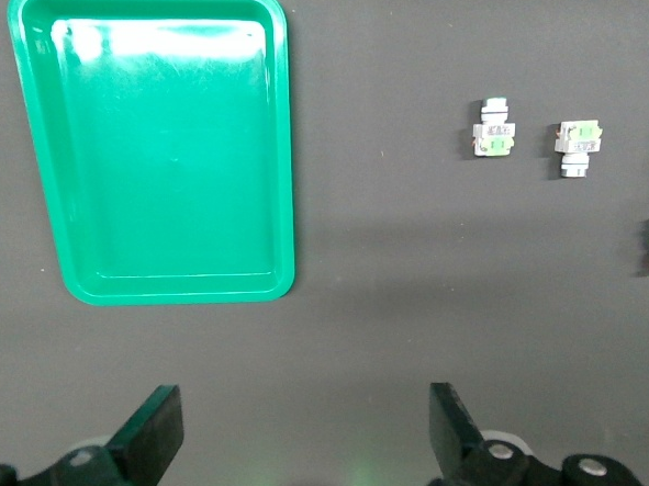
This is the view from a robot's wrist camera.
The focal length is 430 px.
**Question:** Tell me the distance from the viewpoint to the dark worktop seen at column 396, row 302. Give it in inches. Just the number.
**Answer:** 21.5

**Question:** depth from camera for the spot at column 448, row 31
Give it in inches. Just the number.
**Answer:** 18.0

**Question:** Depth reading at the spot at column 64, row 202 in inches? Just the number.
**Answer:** 18.5

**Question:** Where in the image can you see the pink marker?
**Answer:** Not in view

